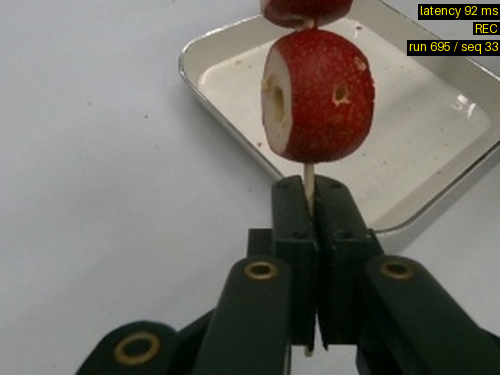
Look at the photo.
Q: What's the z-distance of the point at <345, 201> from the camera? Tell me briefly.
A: Somewhere near 86 millimeters.
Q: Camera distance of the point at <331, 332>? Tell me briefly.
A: 73 millimeters from the camera.
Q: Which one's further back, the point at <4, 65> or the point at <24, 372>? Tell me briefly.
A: Farther: the point at <4, 65>
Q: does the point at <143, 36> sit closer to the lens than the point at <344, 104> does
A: No.
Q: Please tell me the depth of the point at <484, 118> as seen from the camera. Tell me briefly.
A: Roughly 219 millimeters.
